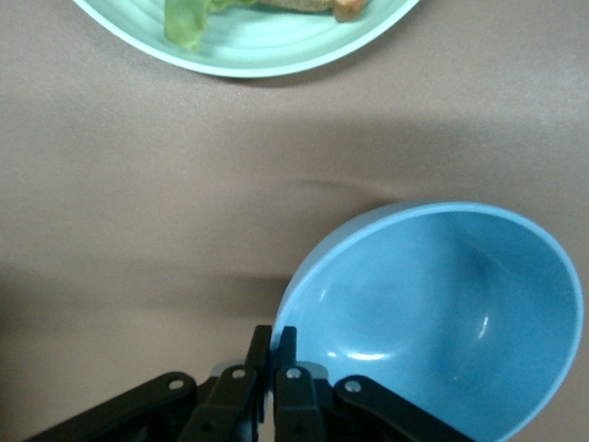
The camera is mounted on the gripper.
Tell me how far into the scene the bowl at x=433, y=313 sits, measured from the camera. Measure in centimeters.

around 19.4 centimeters

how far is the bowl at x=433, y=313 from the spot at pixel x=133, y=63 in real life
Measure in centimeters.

around 20.4 centimeters

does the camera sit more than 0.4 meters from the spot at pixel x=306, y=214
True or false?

false

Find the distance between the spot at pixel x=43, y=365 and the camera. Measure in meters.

around 0.236 meters

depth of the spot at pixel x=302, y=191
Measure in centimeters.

around 19.8 centimeters

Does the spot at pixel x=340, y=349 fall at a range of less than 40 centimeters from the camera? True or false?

true

